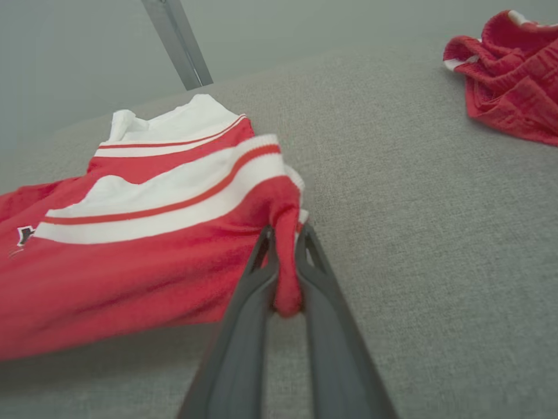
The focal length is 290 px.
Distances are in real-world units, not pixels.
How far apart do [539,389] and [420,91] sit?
0.784 ft

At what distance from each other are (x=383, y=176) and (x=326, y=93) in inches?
5.37

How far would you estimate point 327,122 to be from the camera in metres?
0.261

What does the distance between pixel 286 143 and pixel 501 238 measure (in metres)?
0.168

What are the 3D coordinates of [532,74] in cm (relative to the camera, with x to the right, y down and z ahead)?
(16.7, -8.8, 18.2)

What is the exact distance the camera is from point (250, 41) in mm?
666

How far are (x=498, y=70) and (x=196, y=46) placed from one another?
25.48 inches

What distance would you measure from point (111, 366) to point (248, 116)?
243 mm

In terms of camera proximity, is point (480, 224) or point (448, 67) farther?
point (448, 67)

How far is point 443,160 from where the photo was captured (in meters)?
0.201

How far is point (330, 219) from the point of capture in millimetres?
190

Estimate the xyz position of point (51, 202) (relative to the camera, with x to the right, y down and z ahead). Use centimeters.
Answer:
(-20.2, -0.6, 24.9)

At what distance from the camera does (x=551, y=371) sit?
120mm

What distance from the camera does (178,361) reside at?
0.157 metres

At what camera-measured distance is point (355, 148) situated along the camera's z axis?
0.228m

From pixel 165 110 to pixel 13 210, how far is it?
0.639ft

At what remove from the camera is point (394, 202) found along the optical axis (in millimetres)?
187

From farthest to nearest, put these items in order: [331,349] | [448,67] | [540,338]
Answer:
1. [448,67]
2. [540,338]
3. [331,349]

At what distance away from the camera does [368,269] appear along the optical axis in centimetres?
16.4

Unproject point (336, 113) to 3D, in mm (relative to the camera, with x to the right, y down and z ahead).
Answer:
(54, -90, 267)

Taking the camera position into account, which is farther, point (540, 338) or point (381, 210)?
point (381, 210)

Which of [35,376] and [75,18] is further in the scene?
[75,18]

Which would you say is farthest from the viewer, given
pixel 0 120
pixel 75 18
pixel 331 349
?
pixel 0 120
